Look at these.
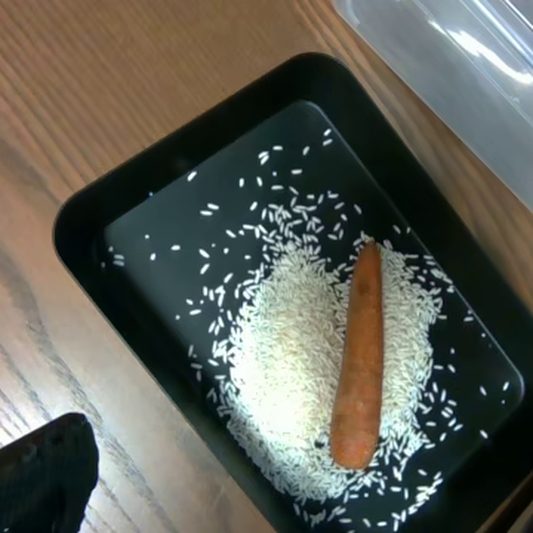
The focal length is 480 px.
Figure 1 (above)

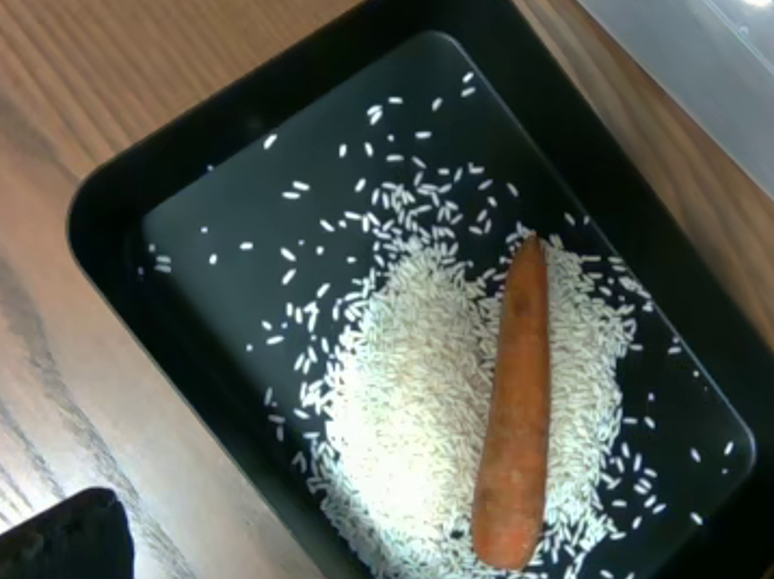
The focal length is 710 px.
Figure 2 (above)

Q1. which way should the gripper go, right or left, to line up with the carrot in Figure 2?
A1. Right

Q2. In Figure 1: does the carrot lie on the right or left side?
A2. Right

